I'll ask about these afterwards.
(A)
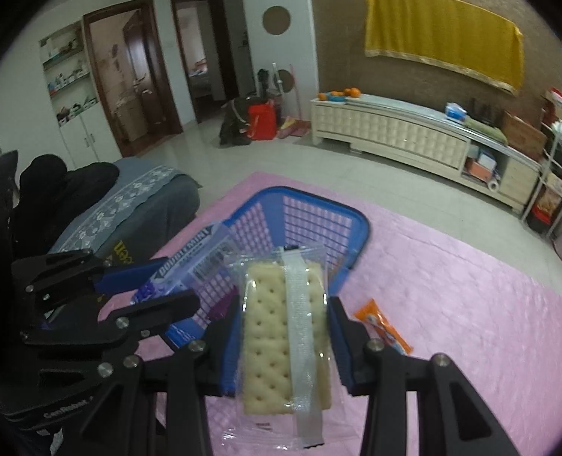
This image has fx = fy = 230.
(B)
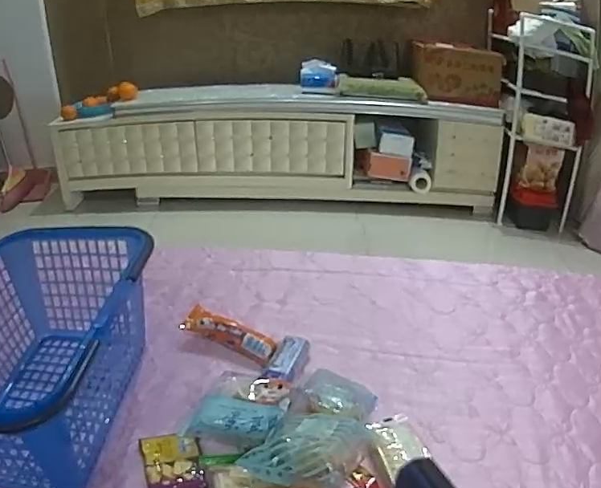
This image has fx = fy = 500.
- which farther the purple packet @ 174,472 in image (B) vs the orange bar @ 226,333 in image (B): the orange bar
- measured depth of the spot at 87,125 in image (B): 159.7 cm
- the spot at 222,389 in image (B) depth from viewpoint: 40.3 cm
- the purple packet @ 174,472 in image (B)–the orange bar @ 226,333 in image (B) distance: 16.3 cm
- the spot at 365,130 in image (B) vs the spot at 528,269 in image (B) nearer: the spot at 528,269 in image (B)
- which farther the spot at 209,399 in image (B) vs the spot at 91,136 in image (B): the spot at 91,136 in image (B)
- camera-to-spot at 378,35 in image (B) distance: 175.2 cm
